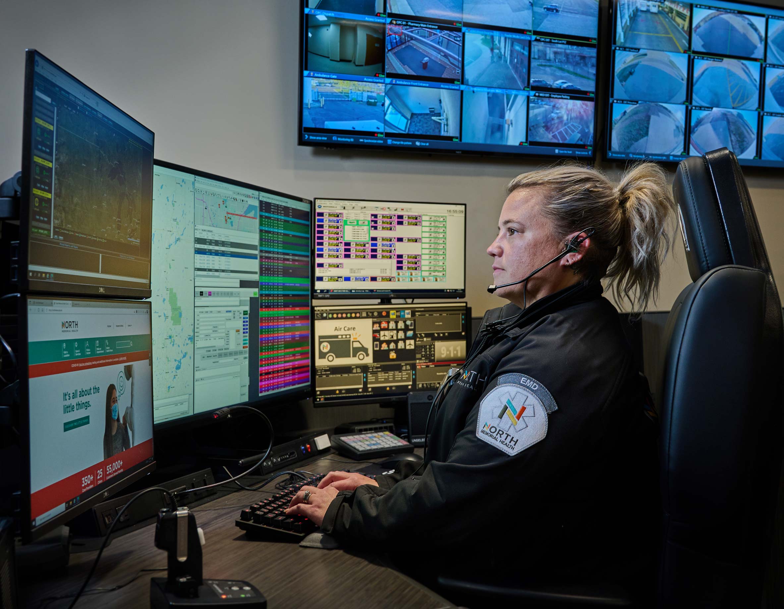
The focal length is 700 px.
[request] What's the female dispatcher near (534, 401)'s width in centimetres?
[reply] Approx. 44 centimeters
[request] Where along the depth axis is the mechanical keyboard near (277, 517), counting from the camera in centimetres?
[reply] Approx. 145 centimeters
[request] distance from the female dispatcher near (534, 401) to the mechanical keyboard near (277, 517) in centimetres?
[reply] Approx. 58 centimeters
